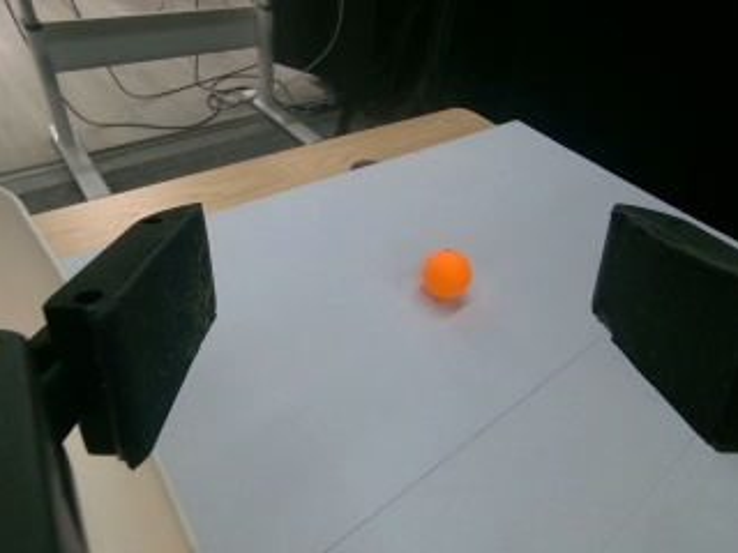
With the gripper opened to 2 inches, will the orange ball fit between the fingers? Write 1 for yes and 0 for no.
1
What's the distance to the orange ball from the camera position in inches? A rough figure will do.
15 inches.
